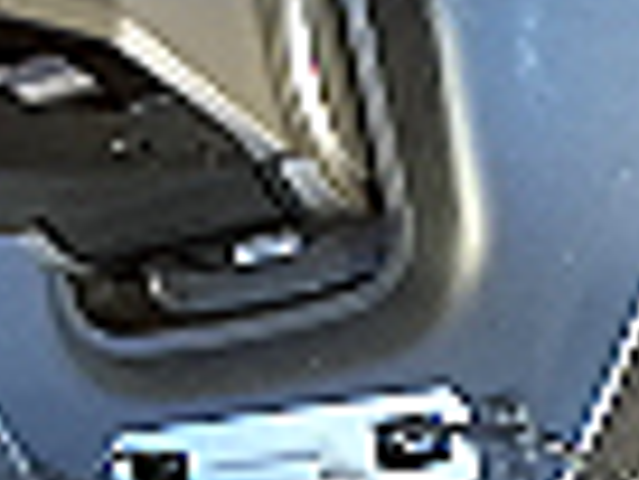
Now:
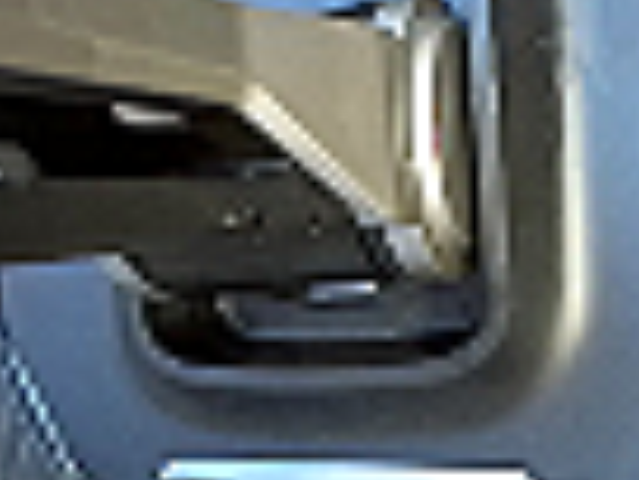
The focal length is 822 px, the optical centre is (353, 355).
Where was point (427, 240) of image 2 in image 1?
[324, 173]
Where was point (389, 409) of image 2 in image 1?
[316, 351]
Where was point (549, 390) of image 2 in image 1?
[459, 308]
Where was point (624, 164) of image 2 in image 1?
[501, 86]
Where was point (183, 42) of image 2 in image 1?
out of view
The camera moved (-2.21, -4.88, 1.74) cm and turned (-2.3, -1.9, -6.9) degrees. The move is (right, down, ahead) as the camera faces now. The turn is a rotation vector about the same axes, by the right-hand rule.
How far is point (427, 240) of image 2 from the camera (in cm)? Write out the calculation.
In image 1: (324, 173)
Lens distortion: small
With the camera's turn undone = (324, 173) rotated by (2.3, 1.9, 6.9) degrees = (375, 138)
Parallax in y = 138 − 240 = -102 px
Pixels from centre = 138 − 355 = -217 px
Depth = (focal length × move down − pixels from centre × move ahead) / parallax = (822 × (-4.88) − (-217) × 1.74) / (-102) = (-4011.36 − (-377.58)) / (-102) = -3633.78 / (-102) = 35.6 cm
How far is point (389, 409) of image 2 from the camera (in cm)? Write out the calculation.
In image 1: (316, 351)
Lens distortion: small
With the camera's turn undone = (316, 351) rotated by (2.3, 1.9, 6.9) degrees = (346, 315)
Parallax in y = 315 − 409 = -94 px
Pixels from centre = 315 − 355 = -40 px
Depth = (focal length × move down − pixels from centre × move ahead) / parallax = (822 × (-4.88) − (-40) × 1.74) / (-94) = (-4011.36 − (-69.6)) / (-94) = -3941.76 / (-94) = 41.9 cm
